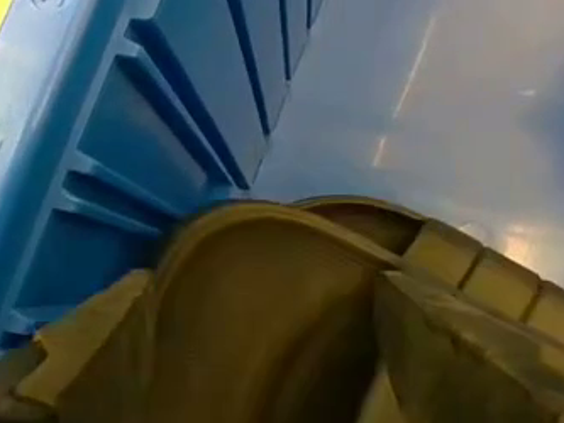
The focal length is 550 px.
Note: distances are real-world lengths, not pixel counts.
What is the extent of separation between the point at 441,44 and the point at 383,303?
0.731 ft

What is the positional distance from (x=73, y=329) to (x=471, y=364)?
0.06 meters

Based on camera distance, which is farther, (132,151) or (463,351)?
(132,151)

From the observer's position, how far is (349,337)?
0.511 ft

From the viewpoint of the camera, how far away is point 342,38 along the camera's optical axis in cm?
29.6

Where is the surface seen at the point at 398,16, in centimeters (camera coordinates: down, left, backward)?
(-10.4, -6.1, -29.6)

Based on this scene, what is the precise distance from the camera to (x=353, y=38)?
29.5 cm

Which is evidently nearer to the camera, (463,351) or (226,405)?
(463,351)

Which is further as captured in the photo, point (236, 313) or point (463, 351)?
point (236, 313)

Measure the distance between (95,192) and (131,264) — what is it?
36mm

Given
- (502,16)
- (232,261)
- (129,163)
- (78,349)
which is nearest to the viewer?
(78,349)

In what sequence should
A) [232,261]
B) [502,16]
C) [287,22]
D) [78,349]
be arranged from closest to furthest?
[78,349], [232,261], [287,22], [502,16]

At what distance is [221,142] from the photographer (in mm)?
181

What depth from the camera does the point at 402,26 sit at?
295 millimetres

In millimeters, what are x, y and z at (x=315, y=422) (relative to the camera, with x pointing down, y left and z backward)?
(58, -9, -153)

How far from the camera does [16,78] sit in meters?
0.09

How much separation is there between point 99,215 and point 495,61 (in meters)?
0.25

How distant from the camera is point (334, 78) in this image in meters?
0.29

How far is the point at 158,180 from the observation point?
14.3cm

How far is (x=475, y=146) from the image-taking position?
0.937 ft

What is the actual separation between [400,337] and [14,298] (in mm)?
66

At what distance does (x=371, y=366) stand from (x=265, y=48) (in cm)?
11.3

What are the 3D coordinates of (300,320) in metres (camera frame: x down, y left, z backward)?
(0.030, -0.005, -0.154)
